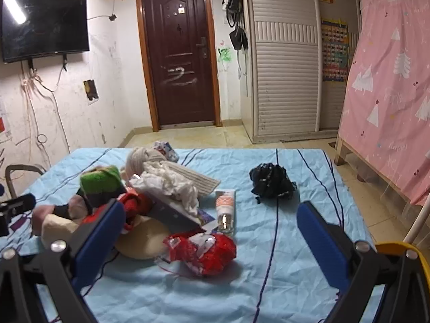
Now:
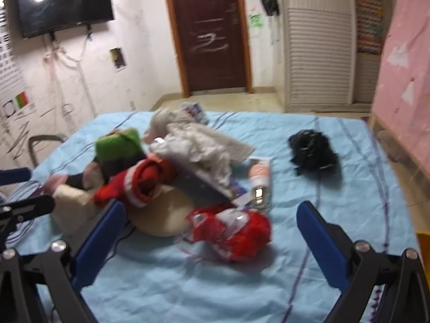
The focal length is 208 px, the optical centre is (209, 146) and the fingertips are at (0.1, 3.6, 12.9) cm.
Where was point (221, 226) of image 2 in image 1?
[193, 247]
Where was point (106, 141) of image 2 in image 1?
[90, 177]
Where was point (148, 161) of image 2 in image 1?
[128, 195]
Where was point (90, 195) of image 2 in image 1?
[77, 223]
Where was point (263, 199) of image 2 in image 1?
[228, 224]
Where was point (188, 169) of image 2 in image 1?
[162, 201]
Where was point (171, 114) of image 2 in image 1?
[146, 152]
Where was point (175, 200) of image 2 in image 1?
[152, 228]
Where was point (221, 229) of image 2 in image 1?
[193, 250]
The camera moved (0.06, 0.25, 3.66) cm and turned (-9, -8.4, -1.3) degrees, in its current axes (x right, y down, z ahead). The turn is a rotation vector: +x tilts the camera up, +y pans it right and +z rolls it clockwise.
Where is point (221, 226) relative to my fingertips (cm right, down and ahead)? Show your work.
Match in image 1: (193, 247)
Lens distortion: too large to triangulate
Depth by eye ≈ 14.8 cm
Right of the camera ≈ 0.9 cm
Down from the camera ≈ 6.0 cm
Offset = (right, down, depth) - fingertips = (0.9, 6.0, 14.8) - (0.1, 3.6, 12.9) = (0.8, 2.4, 1.9) cm
Would the fingertips close on that exact spot? no
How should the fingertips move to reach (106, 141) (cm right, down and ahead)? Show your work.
Match in image 1: (90, 177)
Lens distortion: too large to triangulate
Depth by eye ≈ 19.6 cm
Right of the camera ≈ -10.7 cm
Down from the camera ≈ -0.5 cm
Offset = (right, down, depth) - fingertips = (-10.7, -0.5, 19.6) - (0.1, 3.6, 12.9) = (-10.8, -4.1, 6.7) cm
Would the fingertips close on that exact spot? no
